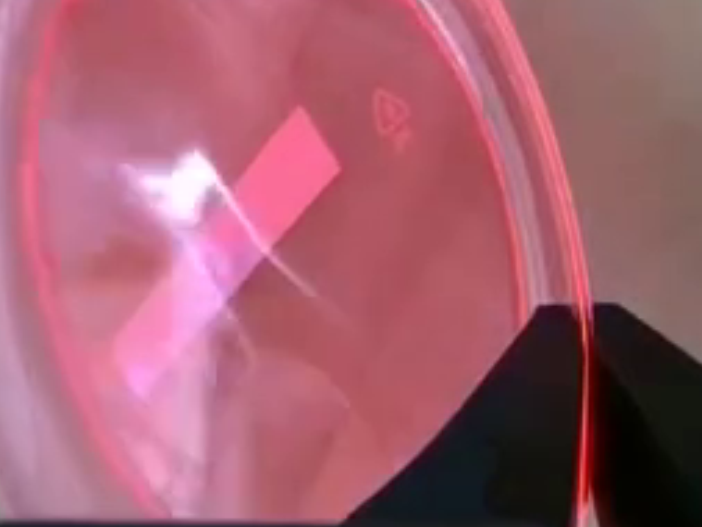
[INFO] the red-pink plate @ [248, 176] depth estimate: 155 millimetres
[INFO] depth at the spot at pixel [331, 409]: 155 millimetres
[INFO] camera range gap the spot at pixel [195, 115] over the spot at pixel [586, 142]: 38 millimetres
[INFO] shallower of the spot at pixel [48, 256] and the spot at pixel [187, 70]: the spot at pixel [187, 70]
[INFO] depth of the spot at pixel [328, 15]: 139 millimetres
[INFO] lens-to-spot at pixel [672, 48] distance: 110 millimetres
